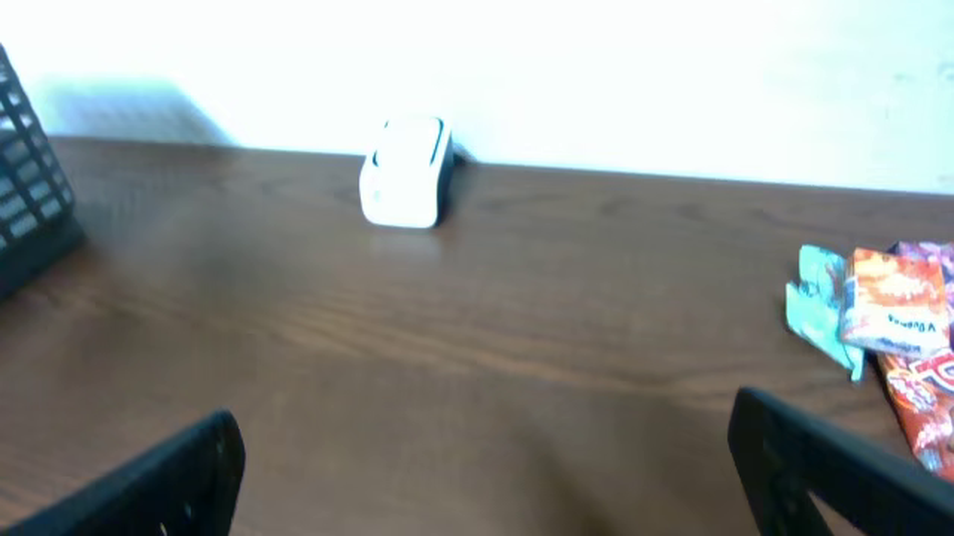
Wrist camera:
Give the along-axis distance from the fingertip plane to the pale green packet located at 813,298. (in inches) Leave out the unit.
11.3
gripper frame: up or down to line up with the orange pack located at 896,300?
down
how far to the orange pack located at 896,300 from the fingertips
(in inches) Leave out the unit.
15.7
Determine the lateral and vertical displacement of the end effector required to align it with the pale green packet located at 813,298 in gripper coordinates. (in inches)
right 11.2, down 4.8
